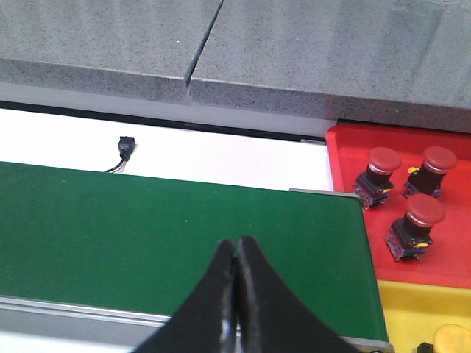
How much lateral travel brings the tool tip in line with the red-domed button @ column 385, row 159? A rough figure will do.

Roughly 17 cm to the right.

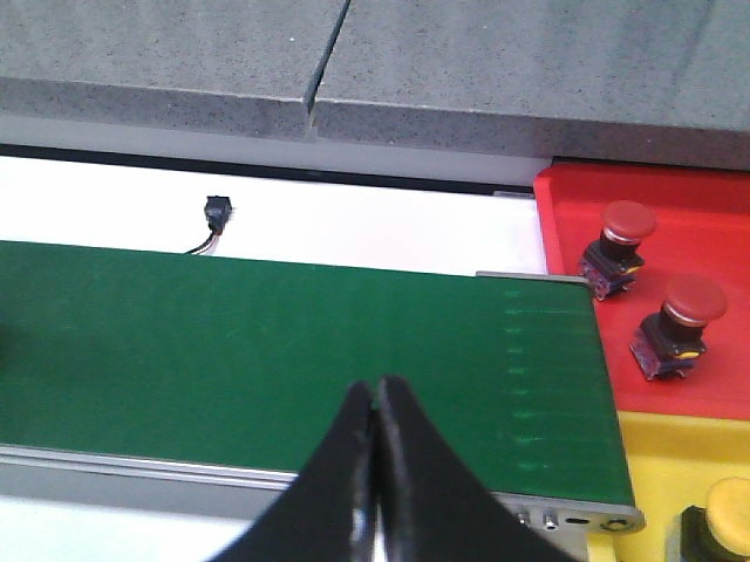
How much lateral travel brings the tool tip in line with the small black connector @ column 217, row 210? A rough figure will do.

Roughly 14 cm to the left.

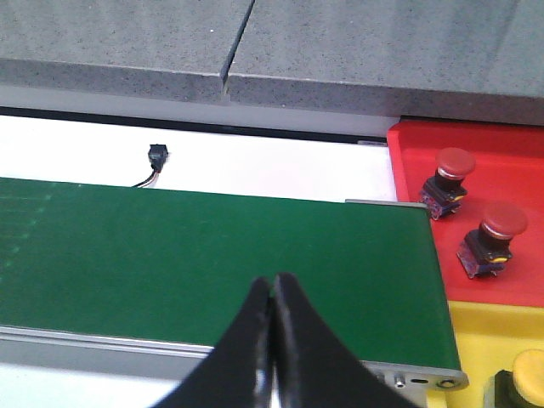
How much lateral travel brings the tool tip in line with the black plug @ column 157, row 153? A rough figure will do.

Roughly 14 cm to the left.

